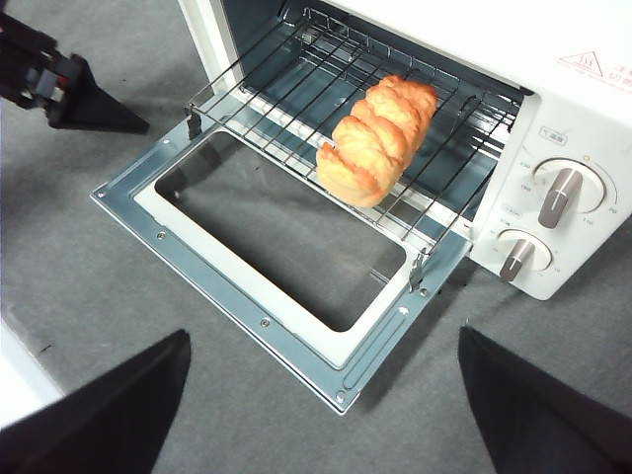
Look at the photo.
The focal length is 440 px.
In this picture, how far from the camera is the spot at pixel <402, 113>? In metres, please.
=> 0.312 m from the camera.
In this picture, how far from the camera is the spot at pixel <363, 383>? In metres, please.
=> 0.320 m from the camera.
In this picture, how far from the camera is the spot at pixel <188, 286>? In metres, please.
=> 0.396 m from the camera.
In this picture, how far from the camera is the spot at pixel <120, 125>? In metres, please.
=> 0.450 m from the camera.
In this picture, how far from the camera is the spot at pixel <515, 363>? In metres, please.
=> 0.098 m from the camera.
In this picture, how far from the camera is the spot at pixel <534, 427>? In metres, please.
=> 0.085 m from the camera.
